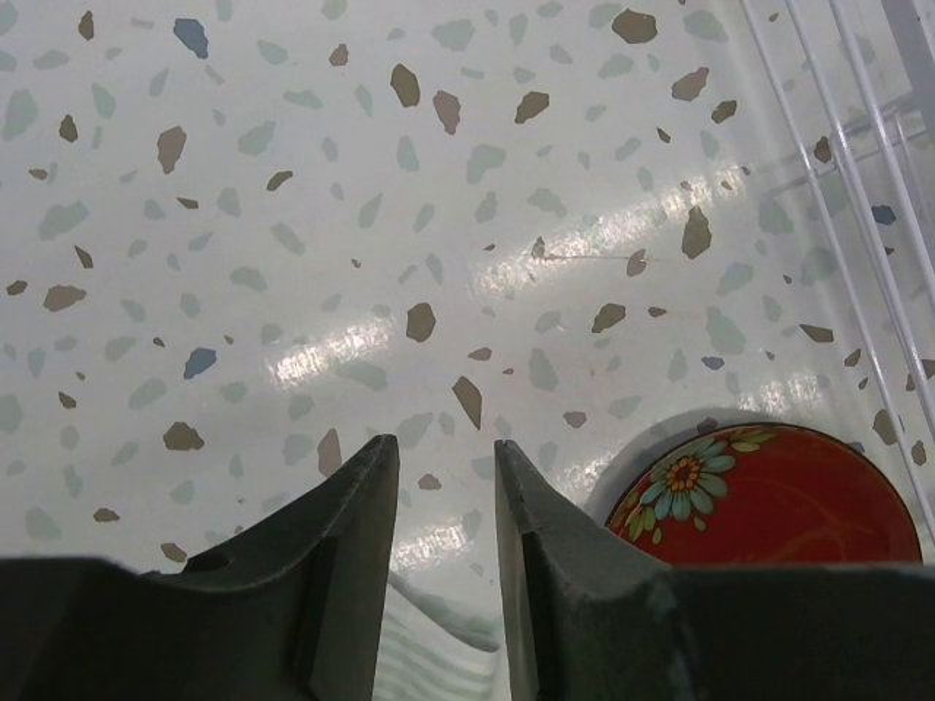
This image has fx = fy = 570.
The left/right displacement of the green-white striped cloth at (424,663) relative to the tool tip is 1.7 cm to the left.
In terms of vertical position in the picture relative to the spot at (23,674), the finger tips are further up.
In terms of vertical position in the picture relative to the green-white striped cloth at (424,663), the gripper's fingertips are further up.
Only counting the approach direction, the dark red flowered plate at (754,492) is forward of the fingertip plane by 5.3 cm.
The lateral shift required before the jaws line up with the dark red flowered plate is 14.5 cm to the right.
